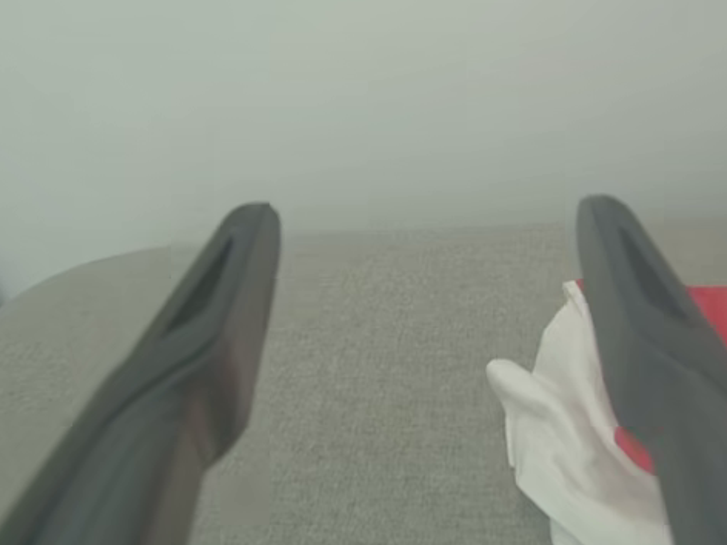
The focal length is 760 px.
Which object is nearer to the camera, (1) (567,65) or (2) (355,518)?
(2) (355,518)

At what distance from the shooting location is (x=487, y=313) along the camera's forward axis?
1.235ft

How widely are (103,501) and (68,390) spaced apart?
354 mm

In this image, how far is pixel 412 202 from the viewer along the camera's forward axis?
0.66 m

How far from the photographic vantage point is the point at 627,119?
0.57 meters

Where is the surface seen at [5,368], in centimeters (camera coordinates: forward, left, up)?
(43.9, 19.2, -5.0)

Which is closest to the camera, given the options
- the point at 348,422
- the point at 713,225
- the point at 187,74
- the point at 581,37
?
the point at 348,422

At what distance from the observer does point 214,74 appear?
2.099ft

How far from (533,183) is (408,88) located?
5.22 inches

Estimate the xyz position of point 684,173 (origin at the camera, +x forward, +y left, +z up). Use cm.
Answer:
(58.3, -26.1, 8.0)

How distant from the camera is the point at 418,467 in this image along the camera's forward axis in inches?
11.82

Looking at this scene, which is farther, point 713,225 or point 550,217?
point 550,217

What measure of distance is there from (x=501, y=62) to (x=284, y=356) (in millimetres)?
315

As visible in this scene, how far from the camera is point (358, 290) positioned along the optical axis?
0.42m

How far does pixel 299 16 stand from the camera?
59.2 centimetres

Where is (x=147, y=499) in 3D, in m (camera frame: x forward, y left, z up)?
(0.071, 0.019, -0.020)

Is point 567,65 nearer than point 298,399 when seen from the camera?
No

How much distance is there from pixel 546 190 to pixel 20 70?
47.4 centimetres

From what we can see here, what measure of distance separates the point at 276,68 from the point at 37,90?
0.23 meters

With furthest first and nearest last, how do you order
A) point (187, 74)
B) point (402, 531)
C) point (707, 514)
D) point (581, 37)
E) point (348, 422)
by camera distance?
point (187, 74) → point (581, 37) → point (348, 422) → point (402, 531) → point (707, 514)

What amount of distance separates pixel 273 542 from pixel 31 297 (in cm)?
29.7

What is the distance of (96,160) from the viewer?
71.9cm

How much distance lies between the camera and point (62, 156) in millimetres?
727
